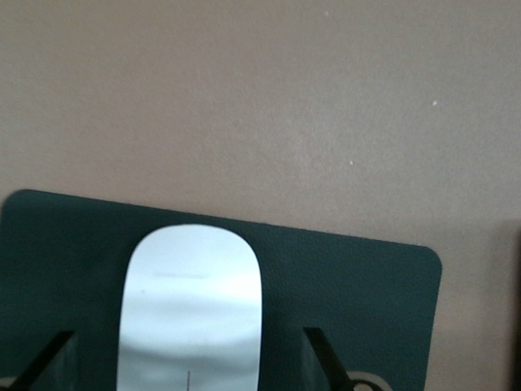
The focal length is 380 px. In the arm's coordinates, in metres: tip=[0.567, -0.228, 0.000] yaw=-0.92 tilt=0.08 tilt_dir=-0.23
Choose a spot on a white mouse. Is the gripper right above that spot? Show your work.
White mouse: pixel (188, 315)
Spot straight below the gripper: (192, 336)
Error right in the picture ≈ -0.002 m
Error up in the picture ≈ 0.011 m
Picture right, in the arm's axes = (cos(yaw), sin(yaw)) = (cos(-0.92), sin(-0.92)) = (0.606, -0.796)
Picture up, in the arm's axes = (-sin(yaw), cos(yaw)) = (0.796, 0.606)
Move = error right · picture right + error up · picture up = -0.002 · (0.606, -0.796) + 0.011 · (0.796, 0.606) = (0.008, 0.008) m
Target = tip + move = (0.567, -0.228) + (0.008, 0.008) = (0.575, -0.220) m
Distance to move = √(0.008² + 0.008²) = 0.011 m
Lined up (within 0.02 m)? 0.011 < 0.02, so yes
